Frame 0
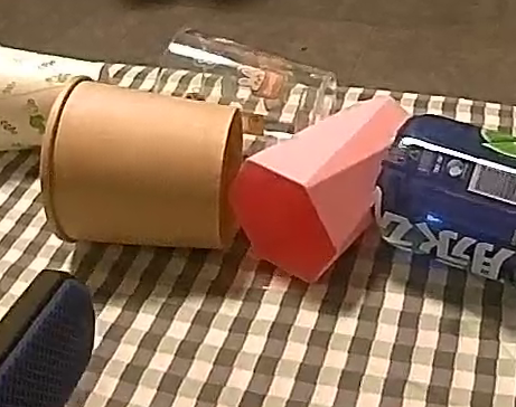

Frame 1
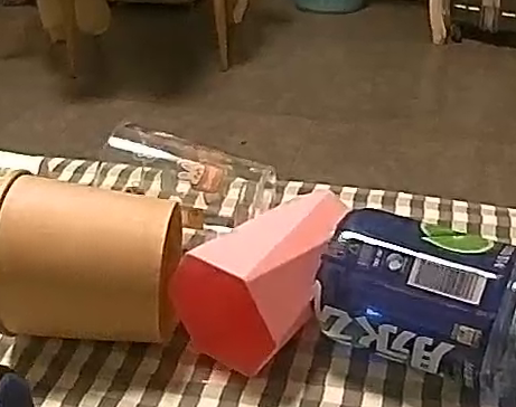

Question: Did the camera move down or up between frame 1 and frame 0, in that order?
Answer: down

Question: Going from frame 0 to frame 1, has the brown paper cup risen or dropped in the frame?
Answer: dropped

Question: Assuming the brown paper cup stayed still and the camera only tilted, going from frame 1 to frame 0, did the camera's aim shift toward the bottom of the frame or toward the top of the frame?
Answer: toward the bottom of the frame

